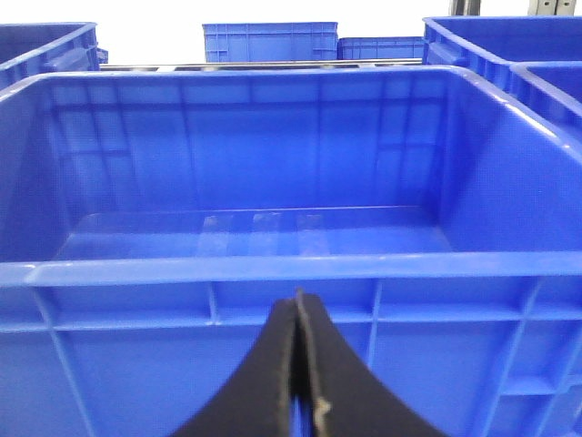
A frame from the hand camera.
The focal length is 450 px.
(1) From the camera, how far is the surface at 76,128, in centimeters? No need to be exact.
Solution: 47cm.
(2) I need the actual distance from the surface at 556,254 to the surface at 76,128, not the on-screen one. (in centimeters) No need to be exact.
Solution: 44cm.
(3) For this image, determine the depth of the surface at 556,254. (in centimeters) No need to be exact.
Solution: 18cm.
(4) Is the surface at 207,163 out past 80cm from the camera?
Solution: No.
